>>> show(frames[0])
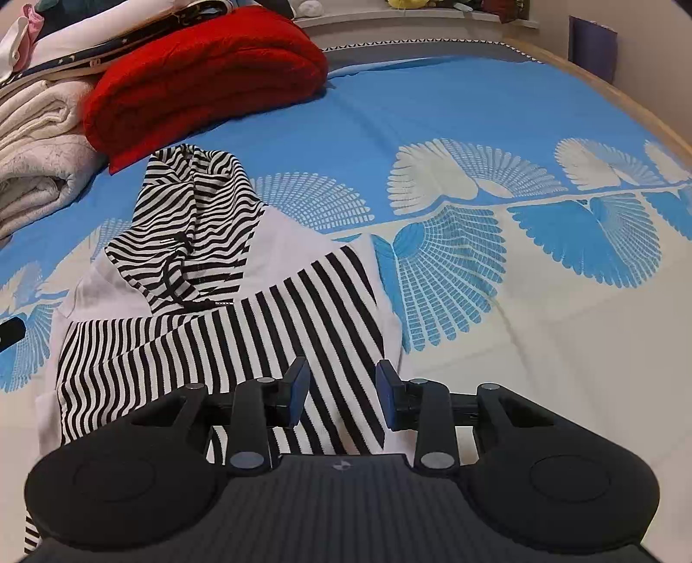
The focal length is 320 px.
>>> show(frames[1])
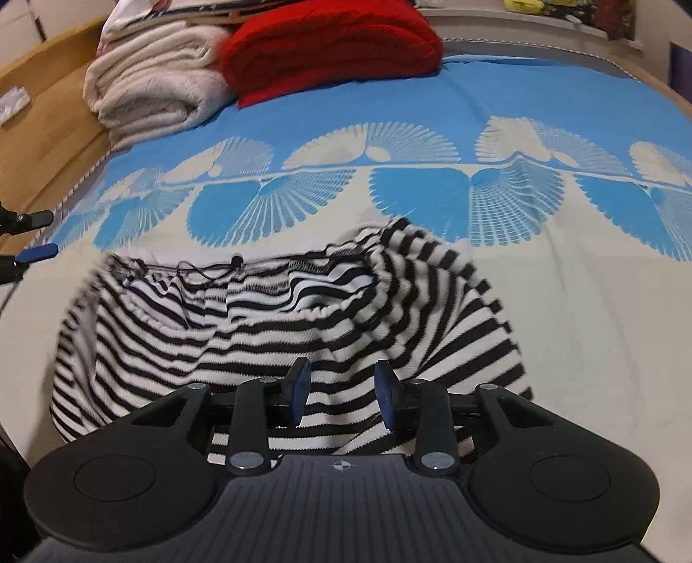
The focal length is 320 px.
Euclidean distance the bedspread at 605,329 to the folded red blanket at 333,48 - 789mm
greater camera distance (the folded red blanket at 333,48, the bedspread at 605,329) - The folded red blanket
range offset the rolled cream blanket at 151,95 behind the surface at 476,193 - 370mm
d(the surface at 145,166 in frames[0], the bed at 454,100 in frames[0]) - 676mm
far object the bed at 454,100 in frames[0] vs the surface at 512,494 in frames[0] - The bed at 454,100 in frames[0]
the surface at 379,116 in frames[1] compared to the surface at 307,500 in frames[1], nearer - The surface at 307,500 in frames[1]
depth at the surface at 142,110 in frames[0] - 527mm
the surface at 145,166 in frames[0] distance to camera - 579mm
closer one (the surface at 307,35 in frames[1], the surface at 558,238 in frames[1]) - The surface at 558,238 in frames[1]
